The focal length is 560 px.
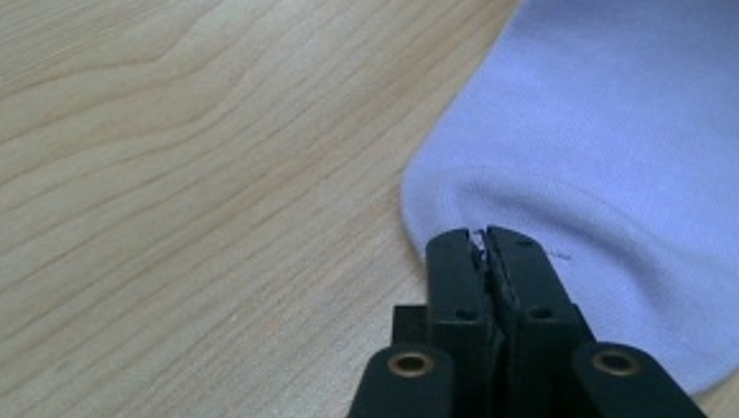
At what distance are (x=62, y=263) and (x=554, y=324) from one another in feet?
0.333

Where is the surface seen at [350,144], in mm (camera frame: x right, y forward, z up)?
(-4, 135, 15)

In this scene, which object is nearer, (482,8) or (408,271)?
(408,271)

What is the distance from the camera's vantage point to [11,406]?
0.105 meters

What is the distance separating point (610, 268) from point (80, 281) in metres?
0.105

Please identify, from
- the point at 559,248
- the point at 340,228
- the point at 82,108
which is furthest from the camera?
the point at 82,108

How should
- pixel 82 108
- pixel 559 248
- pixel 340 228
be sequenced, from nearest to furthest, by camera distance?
1. pixel 559 248
2. pixel 340 228
3. pixel 82 108

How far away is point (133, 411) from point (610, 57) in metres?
0.133

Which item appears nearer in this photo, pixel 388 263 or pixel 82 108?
pixel 388 263

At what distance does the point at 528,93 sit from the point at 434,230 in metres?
0.045

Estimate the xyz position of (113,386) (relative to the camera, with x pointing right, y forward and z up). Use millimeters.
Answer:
(-48, 106, -33)

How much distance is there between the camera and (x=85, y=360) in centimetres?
10.9

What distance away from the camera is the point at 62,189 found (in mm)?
131

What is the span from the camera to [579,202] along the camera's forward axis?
102 millimetres

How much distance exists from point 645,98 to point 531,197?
0.048m

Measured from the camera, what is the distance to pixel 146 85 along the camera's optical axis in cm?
14.7

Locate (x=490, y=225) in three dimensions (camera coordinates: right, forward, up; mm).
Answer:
(22, 97, -3)

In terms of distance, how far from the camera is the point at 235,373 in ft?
0.349

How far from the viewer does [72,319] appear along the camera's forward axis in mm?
114

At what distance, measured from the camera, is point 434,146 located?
12.4 cm

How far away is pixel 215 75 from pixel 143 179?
35 millimetres

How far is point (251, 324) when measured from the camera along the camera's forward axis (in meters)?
0.112
